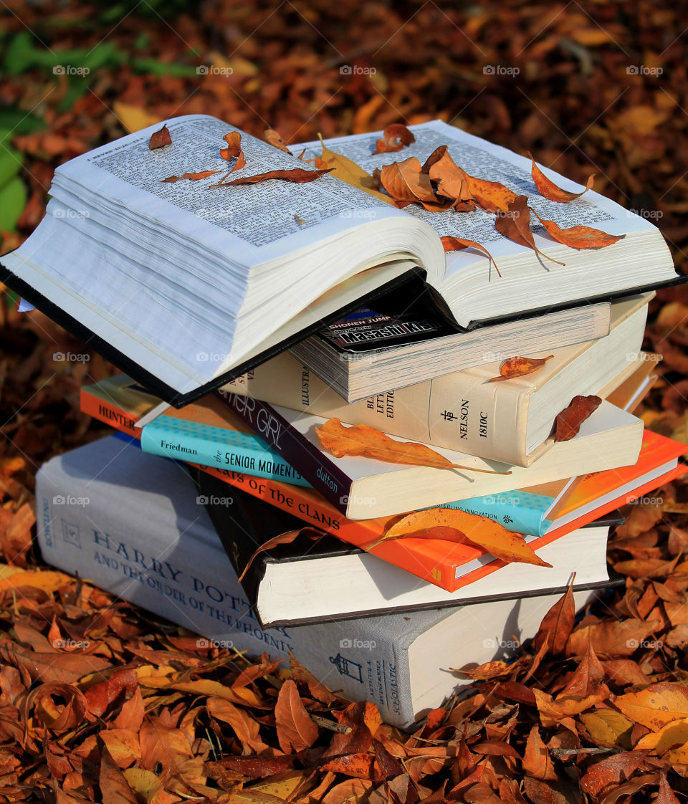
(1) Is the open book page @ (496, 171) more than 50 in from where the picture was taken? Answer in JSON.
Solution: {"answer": false}
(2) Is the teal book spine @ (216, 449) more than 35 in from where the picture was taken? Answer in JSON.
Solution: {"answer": false}
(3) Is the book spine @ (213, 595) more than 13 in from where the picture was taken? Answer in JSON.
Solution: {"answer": true}
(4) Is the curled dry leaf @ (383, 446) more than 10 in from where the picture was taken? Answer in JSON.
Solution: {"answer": true}
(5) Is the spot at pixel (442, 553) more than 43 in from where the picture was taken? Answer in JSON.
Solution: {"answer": false}
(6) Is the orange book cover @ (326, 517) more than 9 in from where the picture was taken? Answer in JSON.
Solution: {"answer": true}
